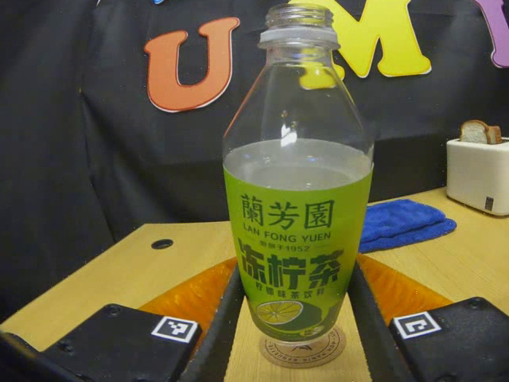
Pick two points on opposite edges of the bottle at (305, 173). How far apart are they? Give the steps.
True size ≈ 5.2 cm
Edges: (224, 173), (371, 173)
Size in the image = 371 − 224 = 147 px
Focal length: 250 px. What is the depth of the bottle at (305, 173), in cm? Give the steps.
Depth = focal length × true size / size in the image = 250 × 5.2 / 147 = 8.8 cm
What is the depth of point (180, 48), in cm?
63.3
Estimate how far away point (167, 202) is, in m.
0.643
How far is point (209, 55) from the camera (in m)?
0.629
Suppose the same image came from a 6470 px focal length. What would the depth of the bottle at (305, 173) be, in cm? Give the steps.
Depth = focal length × true size / size in the image = 6470 × 5.2 / 147 = 228.9 cm
